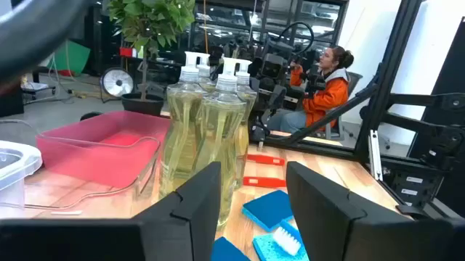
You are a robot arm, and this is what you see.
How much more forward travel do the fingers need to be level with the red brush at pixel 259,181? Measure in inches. 13 in.
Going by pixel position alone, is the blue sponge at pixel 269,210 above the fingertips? No.
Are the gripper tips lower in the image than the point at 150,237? No.
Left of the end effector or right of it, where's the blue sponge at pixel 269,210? Right.
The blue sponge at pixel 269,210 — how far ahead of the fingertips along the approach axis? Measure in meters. 0.23 m.
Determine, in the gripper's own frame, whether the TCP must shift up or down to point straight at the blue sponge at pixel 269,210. Down.
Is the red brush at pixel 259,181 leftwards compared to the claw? No.
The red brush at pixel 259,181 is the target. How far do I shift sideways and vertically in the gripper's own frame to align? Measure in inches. Right by 2 in, down by 8 in.
